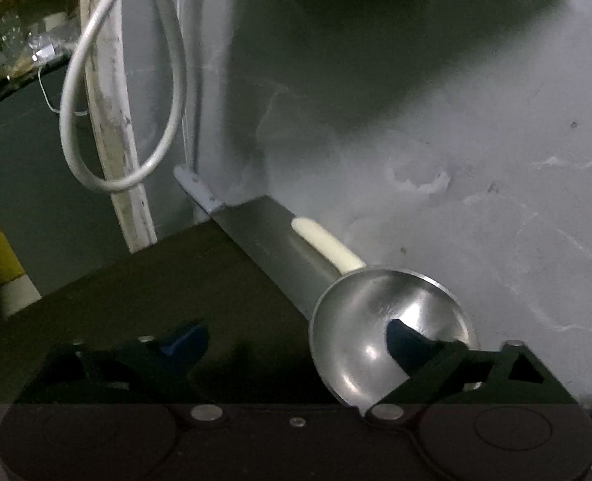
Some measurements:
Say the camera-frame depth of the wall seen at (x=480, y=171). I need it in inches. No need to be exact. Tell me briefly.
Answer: The camera is 7 inches from the wall seen at (x=480, y=171).
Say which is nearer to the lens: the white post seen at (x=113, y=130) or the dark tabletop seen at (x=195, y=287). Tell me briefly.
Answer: The dark tabletop is the nearer one.
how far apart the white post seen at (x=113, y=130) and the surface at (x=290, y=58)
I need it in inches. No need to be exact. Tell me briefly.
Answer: 14 inches or so.
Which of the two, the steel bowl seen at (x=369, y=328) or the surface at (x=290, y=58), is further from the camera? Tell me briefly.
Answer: The surface at (x=290, y=58) is further away.
